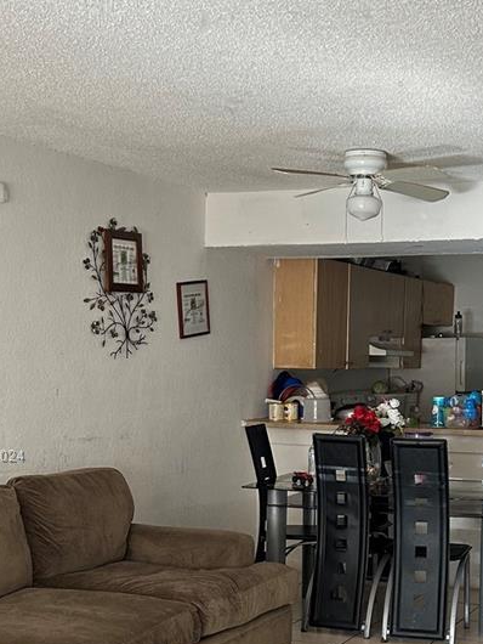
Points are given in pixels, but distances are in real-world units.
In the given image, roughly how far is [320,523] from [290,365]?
1898mm

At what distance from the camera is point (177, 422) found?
6.55 m

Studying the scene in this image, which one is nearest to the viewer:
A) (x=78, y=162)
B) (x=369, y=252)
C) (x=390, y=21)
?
(x=390, y=21)

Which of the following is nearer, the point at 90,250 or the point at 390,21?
the point at 390,21

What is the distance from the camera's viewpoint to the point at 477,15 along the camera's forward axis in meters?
3.36

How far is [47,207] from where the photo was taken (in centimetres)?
558

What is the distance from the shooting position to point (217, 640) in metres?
4.63

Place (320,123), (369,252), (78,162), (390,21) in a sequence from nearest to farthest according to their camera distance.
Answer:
(390,21), (320,123), (78,162), (369,252)

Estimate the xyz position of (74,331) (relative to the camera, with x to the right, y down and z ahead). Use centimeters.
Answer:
(-84, 6, 574)

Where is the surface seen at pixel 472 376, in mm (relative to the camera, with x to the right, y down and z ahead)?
(1976, 457, 9376)

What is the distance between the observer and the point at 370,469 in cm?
590

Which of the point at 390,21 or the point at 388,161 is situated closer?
the point at 390,21

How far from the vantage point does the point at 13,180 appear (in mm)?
5386

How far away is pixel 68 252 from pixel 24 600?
1907mm

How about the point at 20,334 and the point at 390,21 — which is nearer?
the point at 390,21

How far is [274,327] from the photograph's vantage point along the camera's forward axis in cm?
752

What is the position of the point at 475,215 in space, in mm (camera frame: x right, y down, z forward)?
(1299, -587, 6181)

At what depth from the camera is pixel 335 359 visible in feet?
25.0

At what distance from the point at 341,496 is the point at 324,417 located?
1636mm

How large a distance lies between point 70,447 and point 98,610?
153 centimetres

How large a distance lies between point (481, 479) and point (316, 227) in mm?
1861

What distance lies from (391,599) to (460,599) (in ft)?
2.04

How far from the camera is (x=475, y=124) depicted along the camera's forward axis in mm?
4801
